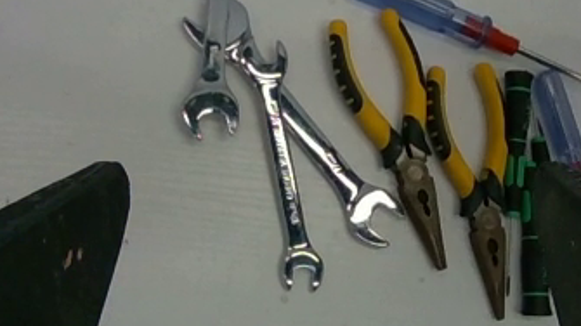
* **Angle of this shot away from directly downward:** 18°
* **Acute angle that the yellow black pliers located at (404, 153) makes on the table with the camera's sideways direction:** 72°
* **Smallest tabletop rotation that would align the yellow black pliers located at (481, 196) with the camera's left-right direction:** 90°
